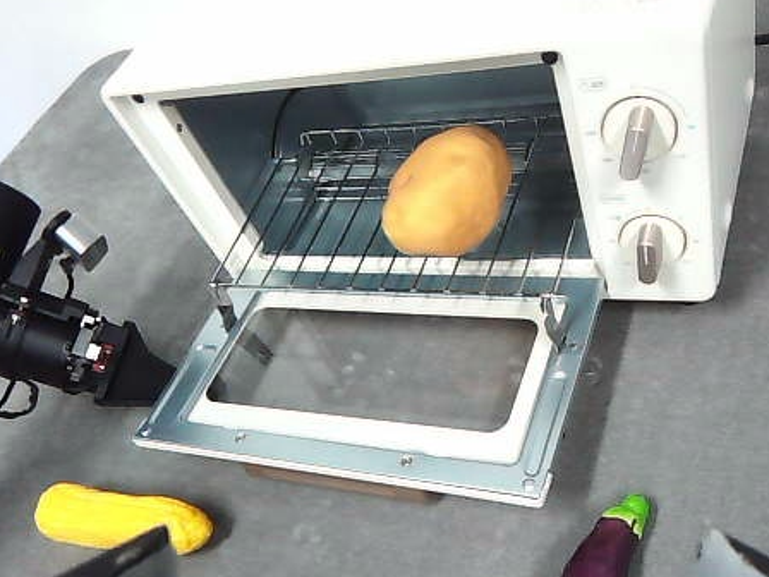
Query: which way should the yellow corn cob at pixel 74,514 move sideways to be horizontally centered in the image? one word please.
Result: right
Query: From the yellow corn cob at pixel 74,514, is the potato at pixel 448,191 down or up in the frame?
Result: up
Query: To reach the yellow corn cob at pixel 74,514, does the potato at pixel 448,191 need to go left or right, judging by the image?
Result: left
